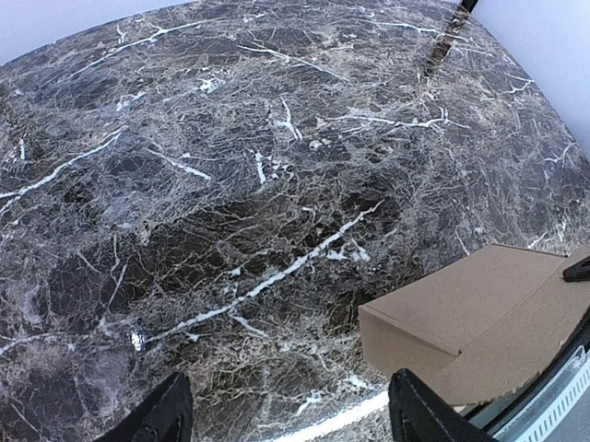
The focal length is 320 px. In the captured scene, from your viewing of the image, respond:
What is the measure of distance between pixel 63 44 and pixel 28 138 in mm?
211

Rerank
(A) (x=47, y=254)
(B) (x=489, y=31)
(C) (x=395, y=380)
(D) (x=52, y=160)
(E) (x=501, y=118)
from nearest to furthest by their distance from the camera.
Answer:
1. (C) (x=395, y=380)
2. (A) (x=47, y=254)
3. (D) (x=52, y=160)
4. (E) (x=501, y=118)
5. (B) (x=489, y=31)

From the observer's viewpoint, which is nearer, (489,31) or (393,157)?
(393,157)

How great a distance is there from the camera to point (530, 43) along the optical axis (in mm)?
544

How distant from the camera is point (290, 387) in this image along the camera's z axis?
25.1cm

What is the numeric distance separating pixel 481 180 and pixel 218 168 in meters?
0.339

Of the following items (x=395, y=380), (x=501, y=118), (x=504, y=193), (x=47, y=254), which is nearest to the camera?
(x=395, y=380)

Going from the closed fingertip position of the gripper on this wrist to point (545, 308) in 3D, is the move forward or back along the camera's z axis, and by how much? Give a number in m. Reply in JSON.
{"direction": "forward", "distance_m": 0.056}

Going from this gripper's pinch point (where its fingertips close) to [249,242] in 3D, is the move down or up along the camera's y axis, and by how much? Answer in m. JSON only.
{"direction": "up", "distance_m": 0.035}

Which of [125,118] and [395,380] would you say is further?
[125,118]

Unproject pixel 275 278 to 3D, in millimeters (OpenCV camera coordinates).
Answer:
(-11, 52, 288)

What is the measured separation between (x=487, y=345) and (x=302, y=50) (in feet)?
1.432

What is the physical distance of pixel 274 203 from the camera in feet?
1.043

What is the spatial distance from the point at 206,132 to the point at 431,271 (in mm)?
292

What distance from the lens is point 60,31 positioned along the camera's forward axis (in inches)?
15.72

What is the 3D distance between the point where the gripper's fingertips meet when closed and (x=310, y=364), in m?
0.184

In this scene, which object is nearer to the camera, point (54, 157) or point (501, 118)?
point (54, 157)

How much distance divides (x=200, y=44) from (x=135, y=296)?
0.359 m

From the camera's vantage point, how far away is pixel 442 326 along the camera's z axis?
16.8 cm

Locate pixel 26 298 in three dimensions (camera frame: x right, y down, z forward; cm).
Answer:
(-26.9, 7.9, 24.2)

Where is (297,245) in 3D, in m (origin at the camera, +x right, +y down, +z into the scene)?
(0.010, 0.022, 0.303)

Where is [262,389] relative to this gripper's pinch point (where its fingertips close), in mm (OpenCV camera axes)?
(-24, 91, 155)

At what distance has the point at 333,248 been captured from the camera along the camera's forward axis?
0.307 m

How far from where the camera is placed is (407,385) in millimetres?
77

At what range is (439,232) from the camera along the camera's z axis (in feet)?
1.080

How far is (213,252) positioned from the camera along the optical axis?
29.0 cm

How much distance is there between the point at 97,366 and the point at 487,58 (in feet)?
2.679
